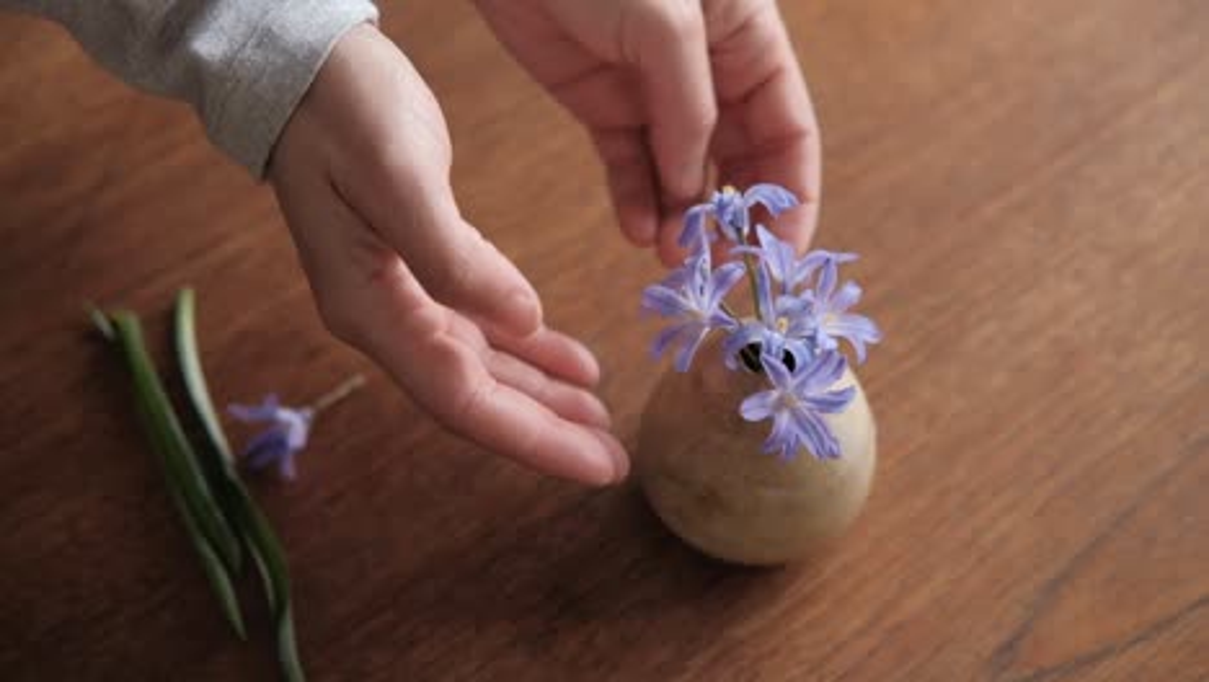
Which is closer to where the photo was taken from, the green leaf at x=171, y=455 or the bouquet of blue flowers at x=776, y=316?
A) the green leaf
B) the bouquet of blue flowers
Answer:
B) the bouquet of blue flowers
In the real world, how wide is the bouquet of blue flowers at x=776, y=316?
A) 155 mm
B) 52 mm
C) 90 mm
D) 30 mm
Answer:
C) 90 mm
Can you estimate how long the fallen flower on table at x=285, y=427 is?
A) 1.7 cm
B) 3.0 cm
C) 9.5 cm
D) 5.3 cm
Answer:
D) 5.3 cm
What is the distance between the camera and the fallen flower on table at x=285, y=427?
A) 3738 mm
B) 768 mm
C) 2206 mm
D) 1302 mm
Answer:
B) 768 mm
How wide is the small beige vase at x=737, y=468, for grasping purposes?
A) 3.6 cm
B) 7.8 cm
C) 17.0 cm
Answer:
B) 7.8 cm
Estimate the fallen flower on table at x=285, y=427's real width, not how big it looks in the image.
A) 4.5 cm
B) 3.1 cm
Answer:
B) 3.1 cm
